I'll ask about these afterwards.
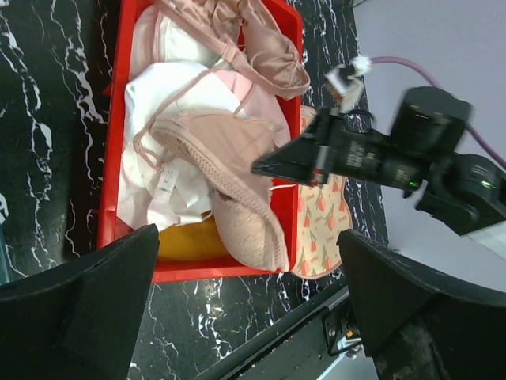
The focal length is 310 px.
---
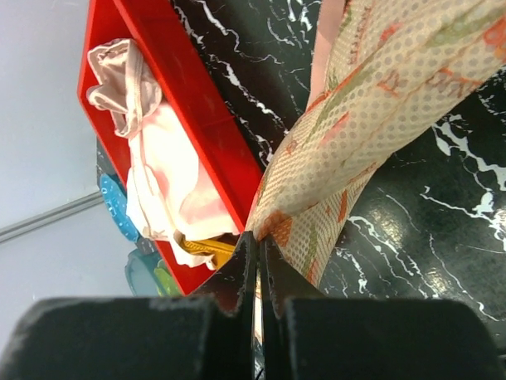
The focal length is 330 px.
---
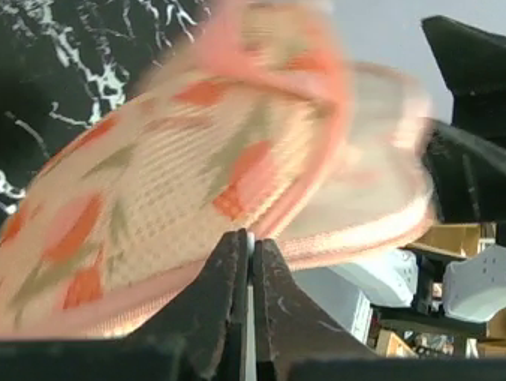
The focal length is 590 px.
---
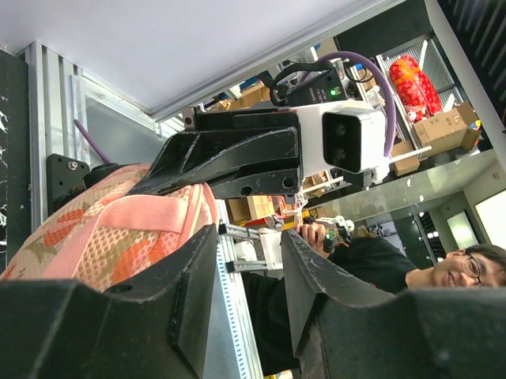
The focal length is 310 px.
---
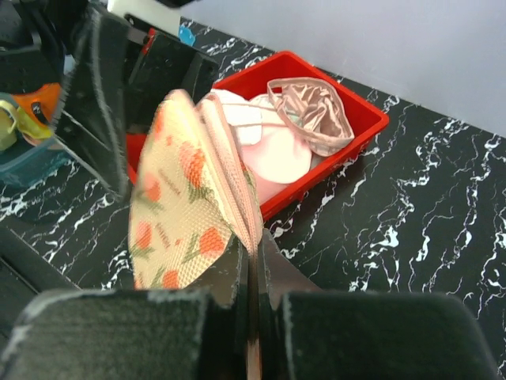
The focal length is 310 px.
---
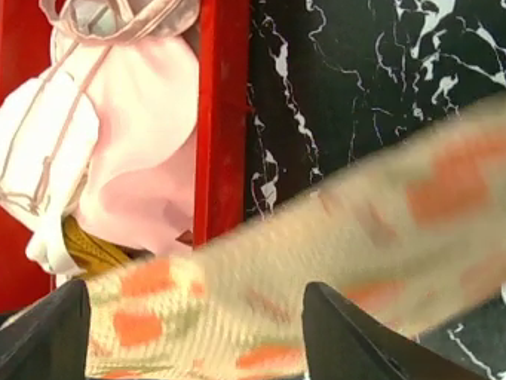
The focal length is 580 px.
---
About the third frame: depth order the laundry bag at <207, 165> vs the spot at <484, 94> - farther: The spot at <484, 94>
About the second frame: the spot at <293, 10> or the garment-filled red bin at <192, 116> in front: The spot at <293, 10>
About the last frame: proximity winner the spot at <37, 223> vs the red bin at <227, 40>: The red bin at <227, 40>
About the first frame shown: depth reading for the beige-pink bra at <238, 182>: 341 mm
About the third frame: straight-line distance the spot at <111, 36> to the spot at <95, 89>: 52 mm
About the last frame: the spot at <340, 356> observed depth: 106 mm
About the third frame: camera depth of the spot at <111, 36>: 498 mm
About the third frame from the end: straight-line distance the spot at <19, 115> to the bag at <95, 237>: 429 mm
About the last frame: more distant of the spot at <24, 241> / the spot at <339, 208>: The spot at <24, 241>
